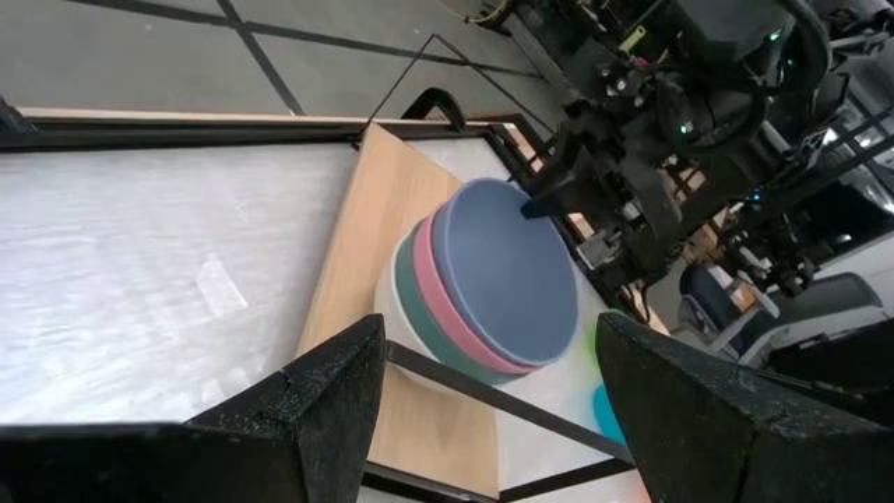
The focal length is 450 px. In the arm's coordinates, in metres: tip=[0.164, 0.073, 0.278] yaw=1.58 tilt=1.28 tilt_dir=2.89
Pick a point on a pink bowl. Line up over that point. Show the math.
Pink bowl: pixel (426, 268)
Where the gripper would land: below the image
Offset right in the image ~ 0.063 m
Offset up in the image ~ 0.156 m
Image right, in the arm's axes = (cos(yaw), sin(yaw)) = (cos(1.58), sin(1.58)) = (-0.009, 1.000)
Image up, in the arm's axes = (-sin(yaw), cos(yaw)) = (-1.000, -0.009)
Move = offset right * image right + offset up * image up = 0.063 * (-0.009, 1.000) + 0.156 * (-1.000, -0.009) = (-0.157, 0.062) m
Goal = tip + move = (0.164, 0.073) + (-0.157, 0.062) = (0.007, 0.135) m
Length of the move = sqrt((-0.157)**2 + 0.062**2) = 0.169 m
Lined up before the move (within 0.02 m)? 0.169 >= 0.02, so no
